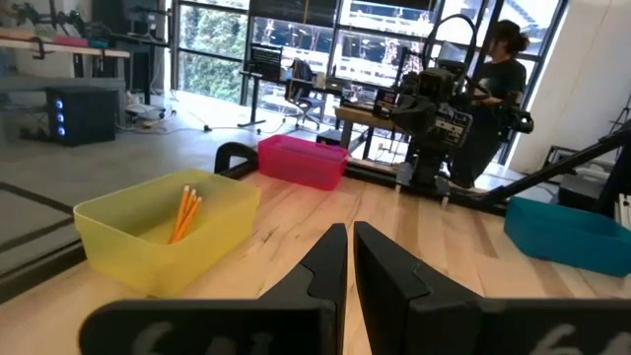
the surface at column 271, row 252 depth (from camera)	422mm
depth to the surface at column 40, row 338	254mm
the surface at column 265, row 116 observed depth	4355mm
